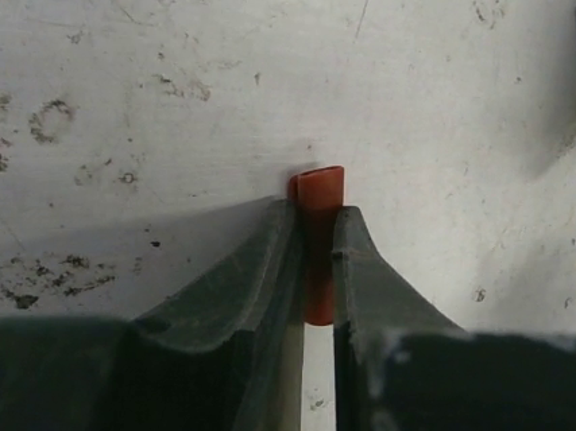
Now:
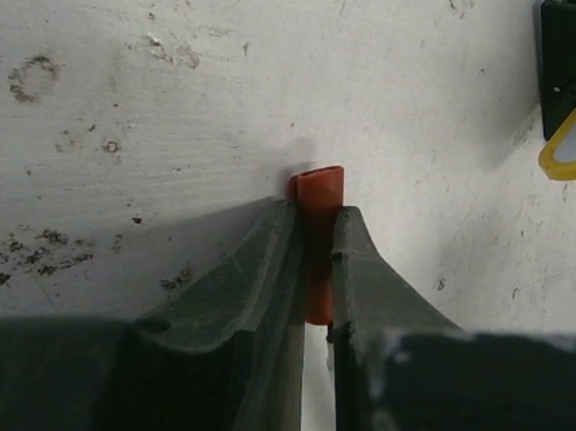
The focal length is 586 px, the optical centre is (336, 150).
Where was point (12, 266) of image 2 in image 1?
[40, 288]
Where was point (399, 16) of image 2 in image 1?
[421, 33]
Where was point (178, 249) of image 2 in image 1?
[197, 269]
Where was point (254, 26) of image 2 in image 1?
[265, 56]
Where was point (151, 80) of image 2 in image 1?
[163, 114]
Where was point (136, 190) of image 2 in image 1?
[154, 216]
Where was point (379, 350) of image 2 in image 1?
on the gripper
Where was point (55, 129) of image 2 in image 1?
[74, 165]
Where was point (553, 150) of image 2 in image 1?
out of view
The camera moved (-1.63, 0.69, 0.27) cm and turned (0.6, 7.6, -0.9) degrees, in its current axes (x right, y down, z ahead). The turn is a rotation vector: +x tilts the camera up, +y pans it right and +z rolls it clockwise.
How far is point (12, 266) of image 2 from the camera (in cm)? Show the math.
In image 1: (40, 288)
Lens distortion: small
Without the rotation = (40, 288) rotated by (-0.6, -7.6, 0.9) degrees = (-69, 300)
Parallax in x = -69 - 12 = -81 px
Pixels from centre = -69 - 336 = -405 px
Depth = (focal length × move right - pixels from centre × move ahead) / parallax = (586 × (-1.63) - (-405) × 0.27) / (-81) = (-955.18 - (-109.35)) / (-81) = -845.83 / (-81) = 10.4 cm
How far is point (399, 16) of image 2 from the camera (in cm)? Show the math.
In image 1: (421, 33)
Lens distortion: small
Without the rotation = (421, 33) rotated by (-0.6, -7.6, 0.9) degrees = (344, 41)
Parallax in x = 344 - 399 = -55 px
Pixels from centre = 344 - 336 = 8 px
Depth = (focal length × move right - pixels from centre × move ahead) / parallax = (586 × (-1.63) - 8 × 0.27) / (-55) = (-955.18 - 2.16) / (-55) = -957.34 / (-55) = 17.4 cm
